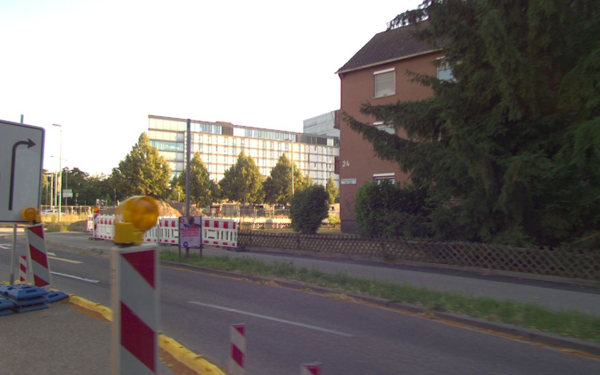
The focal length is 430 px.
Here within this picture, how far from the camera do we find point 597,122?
1095 centimetres

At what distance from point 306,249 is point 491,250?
6.00 metres

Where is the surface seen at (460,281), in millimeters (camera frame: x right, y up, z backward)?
(3268, -1881, -9041)

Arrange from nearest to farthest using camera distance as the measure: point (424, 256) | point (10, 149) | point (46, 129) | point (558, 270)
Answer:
point (10, 149), point (46, 129), point (558, 270), point (424, 256)

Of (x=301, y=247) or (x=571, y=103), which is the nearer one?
(x=571, y=103)

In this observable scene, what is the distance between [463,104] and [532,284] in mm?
6523

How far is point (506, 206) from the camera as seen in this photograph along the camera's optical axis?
33.3 feet

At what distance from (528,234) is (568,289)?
1564mm

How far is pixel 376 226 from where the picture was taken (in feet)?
58.5

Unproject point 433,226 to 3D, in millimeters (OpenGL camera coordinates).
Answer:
(3459, -1000, -11510)

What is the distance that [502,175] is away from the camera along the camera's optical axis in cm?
1121

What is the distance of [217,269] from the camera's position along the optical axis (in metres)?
10.4

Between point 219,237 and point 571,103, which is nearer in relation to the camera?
point 571,103

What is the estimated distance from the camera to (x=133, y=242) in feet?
55.7

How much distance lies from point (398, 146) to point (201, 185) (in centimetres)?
6688

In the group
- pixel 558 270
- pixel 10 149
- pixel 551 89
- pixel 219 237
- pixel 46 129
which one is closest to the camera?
pixel 10 149

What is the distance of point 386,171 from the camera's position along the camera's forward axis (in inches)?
929

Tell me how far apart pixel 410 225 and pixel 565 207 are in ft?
12.7

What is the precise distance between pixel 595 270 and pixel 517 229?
7.32 ft

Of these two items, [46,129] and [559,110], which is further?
[559,110]

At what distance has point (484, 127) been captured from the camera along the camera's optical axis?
12.3 meters

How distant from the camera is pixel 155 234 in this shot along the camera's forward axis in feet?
54.4

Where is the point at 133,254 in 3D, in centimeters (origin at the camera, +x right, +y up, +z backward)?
(-540, -213, -1350)
